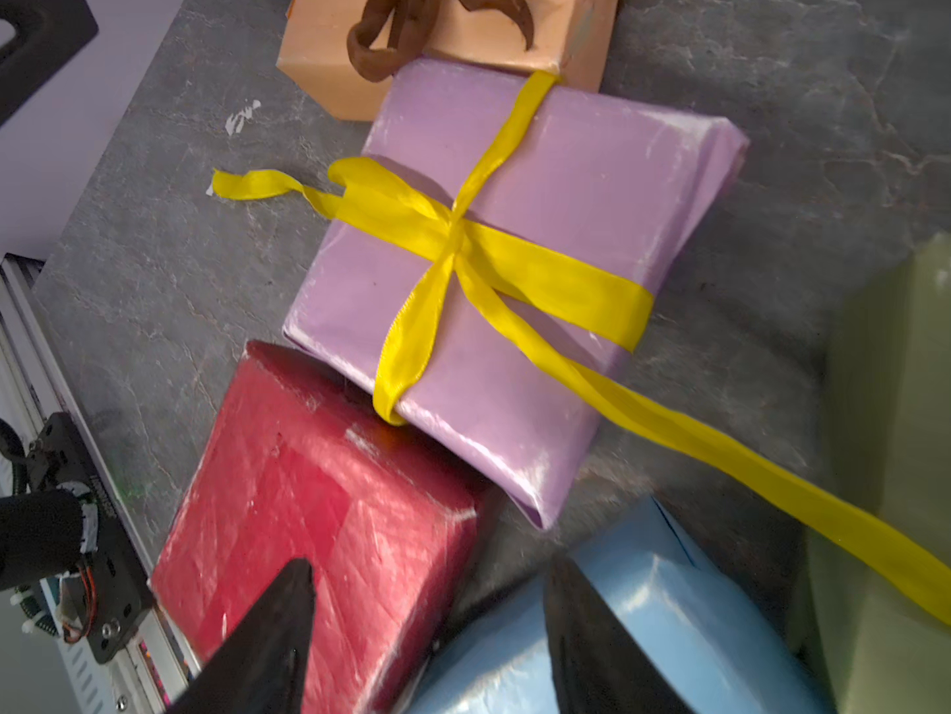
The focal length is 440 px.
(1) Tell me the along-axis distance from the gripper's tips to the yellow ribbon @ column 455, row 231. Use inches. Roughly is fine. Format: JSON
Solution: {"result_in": 4}
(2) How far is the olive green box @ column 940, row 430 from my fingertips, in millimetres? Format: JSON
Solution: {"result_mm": 146}
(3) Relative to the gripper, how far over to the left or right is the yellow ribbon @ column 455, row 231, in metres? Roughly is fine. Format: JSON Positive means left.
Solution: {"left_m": -0.01}
